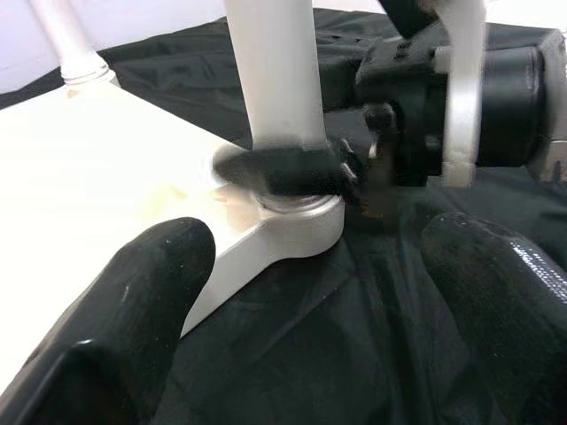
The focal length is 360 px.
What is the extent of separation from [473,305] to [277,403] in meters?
0.106

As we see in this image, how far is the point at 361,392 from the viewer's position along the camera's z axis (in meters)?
0.150

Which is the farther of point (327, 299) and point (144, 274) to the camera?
point (327, 299)

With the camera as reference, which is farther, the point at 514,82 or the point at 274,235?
the point at 274,235

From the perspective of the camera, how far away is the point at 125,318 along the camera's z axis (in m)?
0.060

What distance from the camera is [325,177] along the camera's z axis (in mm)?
157

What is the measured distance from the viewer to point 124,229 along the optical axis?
0.212 metres

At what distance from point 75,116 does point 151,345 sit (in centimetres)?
34.1

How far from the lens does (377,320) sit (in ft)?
0.564

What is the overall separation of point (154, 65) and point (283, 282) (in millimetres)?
368

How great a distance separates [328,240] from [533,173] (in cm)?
10.1

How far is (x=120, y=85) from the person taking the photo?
419 mm

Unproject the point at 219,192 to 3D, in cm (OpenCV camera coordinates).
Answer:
(-4.0, -1.1, 21.5)

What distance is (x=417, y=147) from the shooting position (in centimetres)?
15.0

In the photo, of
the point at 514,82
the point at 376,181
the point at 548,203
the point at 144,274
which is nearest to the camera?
the point at 144,274

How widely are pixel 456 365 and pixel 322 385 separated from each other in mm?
60

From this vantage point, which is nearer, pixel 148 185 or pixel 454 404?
pixel 454 404

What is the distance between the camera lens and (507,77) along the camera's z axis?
12.9cm

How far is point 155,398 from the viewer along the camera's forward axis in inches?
2.68

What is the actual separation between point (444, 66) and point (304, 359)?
0.135m

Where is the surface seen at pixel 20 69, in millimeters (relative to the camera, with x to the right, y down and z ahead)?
(-337, -180, 453)

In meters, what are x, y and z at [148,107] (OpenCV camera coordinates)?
(-0.126, -0.095, 0.328)

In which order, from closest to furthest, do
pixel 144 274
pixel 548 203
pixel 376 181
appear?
pixel 144 274 < pixel 376 181 < pixel 548 203
